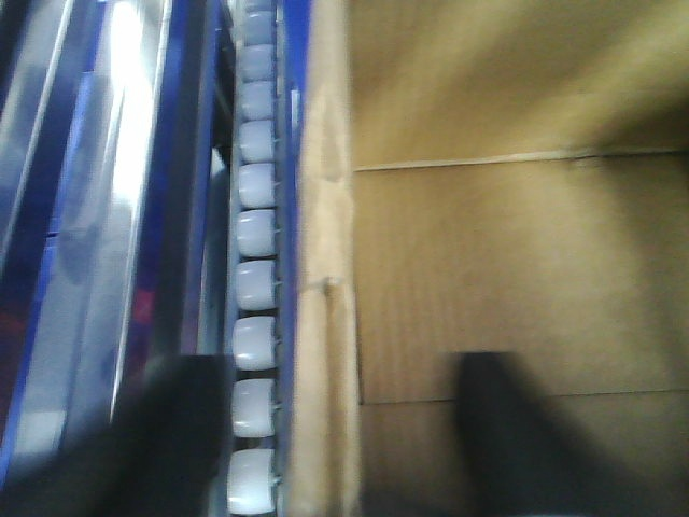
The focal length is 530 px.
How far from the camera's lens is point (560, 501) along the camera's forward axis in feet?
0.236

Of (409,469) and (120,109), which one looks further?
(120,109)

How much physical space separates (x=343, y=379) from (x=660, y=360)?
0.267 metres

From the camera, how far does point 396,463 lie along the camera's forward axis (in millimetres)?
272

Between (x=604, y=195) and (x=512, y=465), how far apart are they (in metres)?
0.303

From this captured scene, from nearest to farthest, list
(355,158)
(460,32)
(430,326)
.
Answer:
(460,32), (430,326), (355,158)

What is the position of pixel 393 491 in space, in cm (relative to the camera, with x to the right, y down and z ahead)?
(2.9, 12.6, 26.4)

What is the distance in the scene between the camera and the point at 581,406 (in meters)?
0.283

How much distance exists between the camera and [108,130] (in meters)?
0.343

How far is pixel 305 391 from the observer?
91 mm

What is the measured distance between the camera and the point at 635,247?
325 mm

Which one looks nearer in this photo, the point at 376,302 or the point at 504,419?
the point at 504,419

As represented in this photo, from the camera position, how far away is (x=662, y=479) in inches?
10.39

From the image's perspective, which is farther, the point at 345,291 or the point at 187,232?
the point at 187,232

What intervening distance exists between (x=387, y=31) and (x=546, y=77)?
0.098 metres

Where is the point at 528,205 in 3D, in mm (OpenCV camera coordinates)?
(123, -19, 340)

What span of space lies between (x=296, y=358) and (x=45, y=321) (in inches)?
9.57

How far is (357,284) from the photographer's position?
32.2 cm

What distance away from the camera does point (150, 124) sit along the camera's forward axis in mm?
348

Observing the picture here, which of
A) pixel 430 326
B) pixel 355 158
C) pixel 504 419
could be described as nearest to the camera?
pixel 504 419

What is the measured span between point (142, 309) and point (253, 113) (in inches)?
6.23

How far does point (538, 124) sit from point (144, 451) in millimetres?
305

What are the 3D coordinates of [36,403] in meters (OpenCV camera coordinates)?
(-0.148, 0.084, 0.268)
